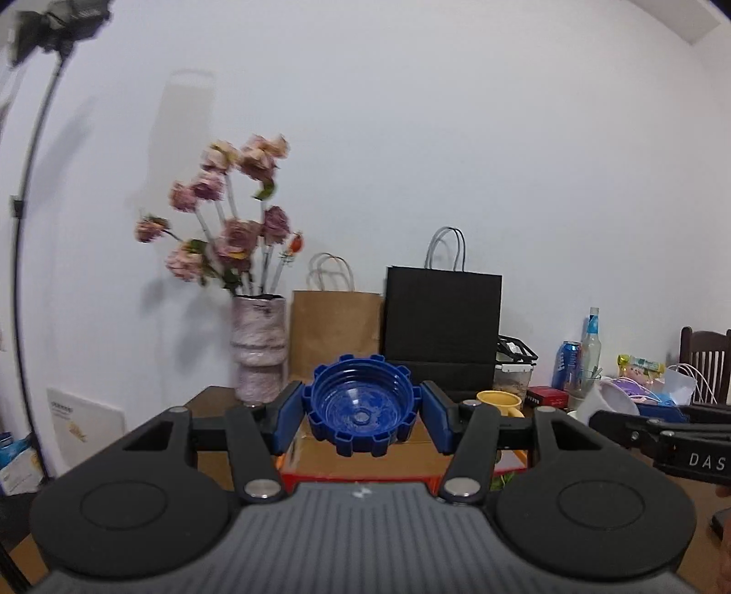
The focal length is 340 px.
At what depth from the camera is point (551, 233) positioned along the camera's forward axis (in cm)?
81.1

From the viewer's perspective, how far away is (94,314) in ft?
2.656

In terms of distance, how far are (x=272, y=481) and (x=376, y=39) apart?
1.063m

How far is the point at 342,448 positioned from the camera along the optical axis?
0.426ft

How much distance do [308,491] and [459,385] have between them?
2.327 feet

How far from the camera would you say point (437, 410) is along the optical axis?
0.116 m

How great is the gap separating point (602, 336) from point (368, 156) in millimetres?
843

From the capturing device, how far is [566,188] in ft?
2.627

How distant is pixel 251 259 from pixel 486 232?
0.564 meters

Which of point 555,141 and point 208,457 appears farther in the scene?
point 555,141

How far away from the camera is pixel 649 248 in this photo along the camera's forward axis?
0.814m

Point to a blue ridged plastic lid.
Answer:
(362, 404)

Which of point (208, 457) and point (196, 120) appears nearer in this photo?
point (208, 457)

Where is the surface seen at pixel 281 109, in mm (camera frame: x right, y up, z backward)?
(-217, 513, -777)

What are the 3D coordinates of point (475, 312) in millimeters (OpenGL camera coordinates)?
(241, -17, -711)

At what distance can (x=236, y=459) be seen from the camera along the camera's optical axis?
0.229 feet

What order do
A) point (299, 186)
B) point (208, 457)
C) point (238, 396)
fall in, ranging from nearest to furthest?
point (208, 457) < point (238, 396) < point (299, 186)

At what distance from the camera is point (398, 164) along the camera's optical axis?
79.3cm
